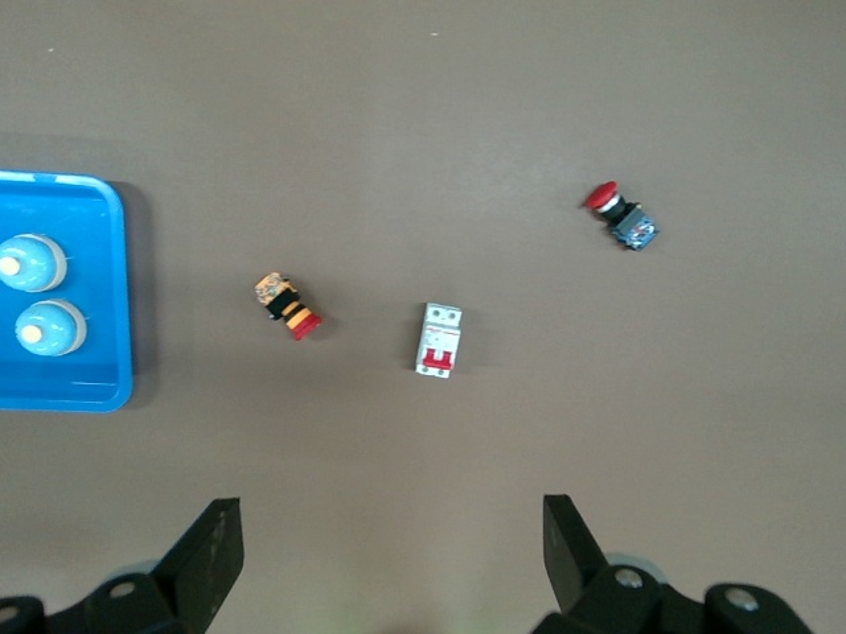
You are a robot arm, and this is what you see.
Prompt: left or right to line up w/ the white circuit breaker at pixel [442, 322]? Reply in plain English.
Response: My answer: right.

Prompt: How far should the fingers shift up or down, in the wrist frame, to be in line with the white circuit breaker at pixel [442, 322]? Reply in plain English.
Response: Estimate: 0.010 metres up.

